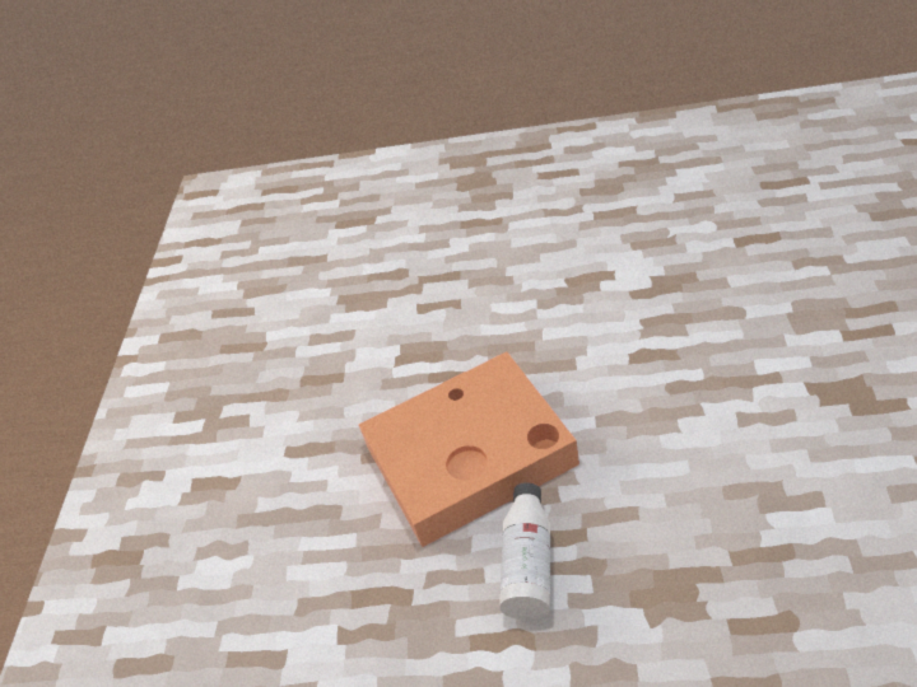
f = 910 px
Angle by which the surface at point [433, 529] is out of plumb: 0°
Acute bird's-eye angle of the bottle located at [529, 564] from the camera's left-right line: 86°
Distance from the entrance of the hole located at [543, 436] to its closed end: 3.0 centimeters
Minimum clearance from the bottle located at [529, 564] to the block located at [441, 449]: 0.7 centimeters
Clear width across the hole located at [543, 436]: 3.6 centimeters
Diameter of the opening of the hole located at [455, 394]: 1.9 centimeters
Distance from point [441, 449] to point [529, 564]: 17.9 centimeters
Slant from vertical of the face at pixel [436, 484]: 90°
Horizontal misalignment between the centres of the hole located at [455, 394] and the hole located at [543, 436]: 12.4 centimeters
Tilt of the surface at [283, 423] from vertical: 90°
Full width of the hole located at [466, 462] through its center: 4.6 centimeters
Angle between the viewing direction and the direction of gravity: 44°
